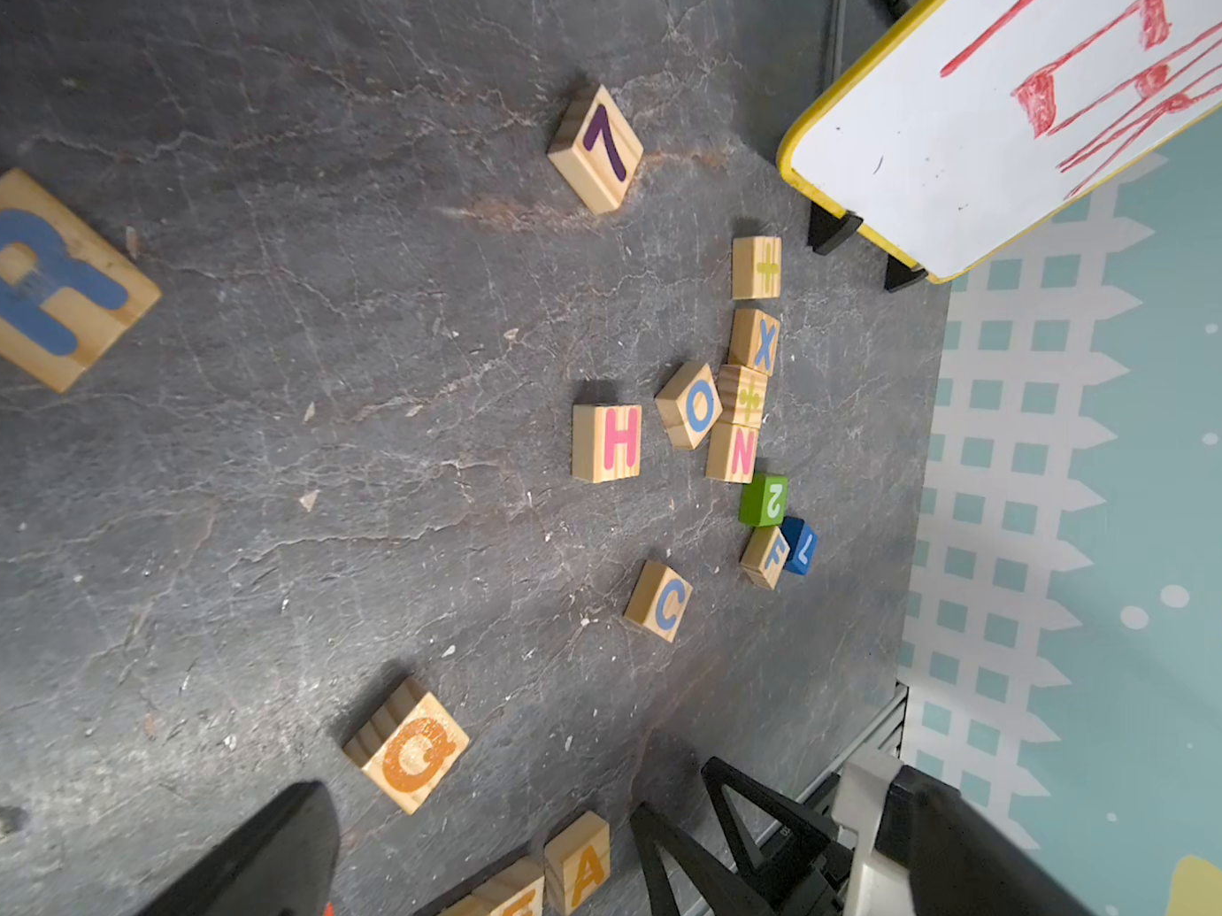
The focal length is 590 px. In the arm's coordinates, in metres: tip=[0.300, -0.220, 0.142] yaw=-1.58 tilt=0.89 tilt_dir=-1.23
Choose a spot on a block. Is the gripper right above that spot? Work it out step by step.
Block: pixel (17, 272)
Where the gripper would land: (295, 607)
Error right in the image ≈ -0.048 m
Error up in the image ≈ 0.085 m
Image right, in the arm's axes = (cos(yaw), sin(yaw)) = (cos(-1.58), sin(-1.58)) = (-0.009, -1.000)
Image up, in the arm's axes = (-sin(yaw), cos(yaw)) = (1.000, -0.009)
Move = error right × image right + error up × image up = -0.048 × (-0.009, -1.000) + 0.085 × (1.000, -0.009) = (0.085, 0.047) m
New position = tip + move = (0.300, -0.220) + (0.085, 0.047) = (0.385, -0.173) m
Distance to move = √(0.085² + 0.047²) = 0.097 m
Lined up (within 0.02 m)? 0.097 ≥ 0.02, so no
